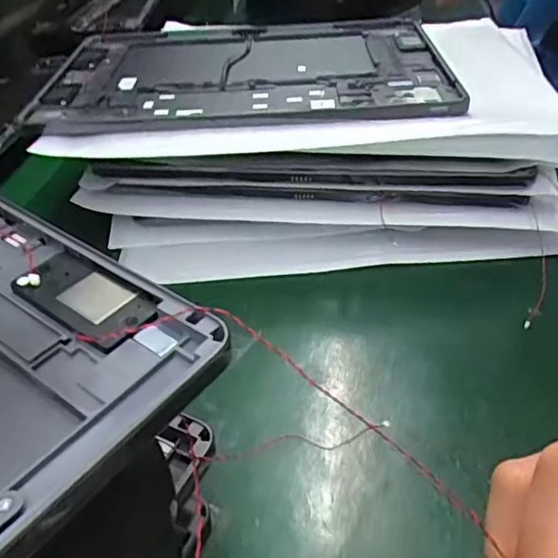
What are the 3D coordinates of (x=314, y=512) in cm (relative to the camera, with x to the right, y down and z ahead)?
(1.3, 8.8, 21.4)

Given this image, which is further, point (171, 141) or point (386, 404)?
point (171, 141)

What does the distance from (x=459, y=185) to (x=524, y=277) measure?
0.068 m

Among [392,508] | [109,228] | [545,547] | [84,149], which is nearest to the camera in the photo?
[545,547]

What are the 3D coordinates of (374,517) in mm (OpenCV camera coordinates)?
(36, 90, 213)

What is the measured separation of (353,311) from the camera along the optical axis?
33.4 centimetres

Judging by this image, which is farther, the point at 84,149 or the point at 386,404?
the point at 84,149

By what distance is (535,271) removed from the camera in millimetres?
325

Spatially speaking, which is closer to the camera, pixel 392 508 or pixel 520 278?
pixel 392 508

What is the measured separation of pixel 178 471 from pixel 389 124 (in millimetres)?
222

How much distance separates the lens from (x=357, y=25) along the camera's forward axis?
43.4 cm

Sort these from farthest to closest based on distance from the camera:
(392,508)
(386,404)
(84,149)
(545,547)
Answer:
(84,149), (386,404), (392,508), (545,547)

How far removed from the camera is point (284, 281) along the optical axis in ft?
1.068

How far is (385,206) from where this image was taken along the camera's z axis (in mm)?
323

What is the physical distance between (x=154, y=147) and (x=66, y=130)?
0.055 m

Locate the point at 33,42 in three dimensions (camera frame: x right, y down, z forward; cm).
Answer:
(-29.7, -28.6, 68.4)

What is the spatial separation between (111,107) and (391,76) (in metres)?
0.173

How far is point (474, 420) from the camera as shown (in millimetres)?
242

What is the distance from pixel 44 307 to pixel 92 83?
0.266 metres

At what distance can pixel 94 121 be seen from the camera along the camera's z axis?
0.326m

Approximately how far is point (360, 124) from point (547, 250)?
12.9 centimetres

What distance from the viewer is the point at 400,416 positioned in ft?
0.805

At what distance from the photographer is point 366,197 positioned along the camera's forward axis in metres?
0.324
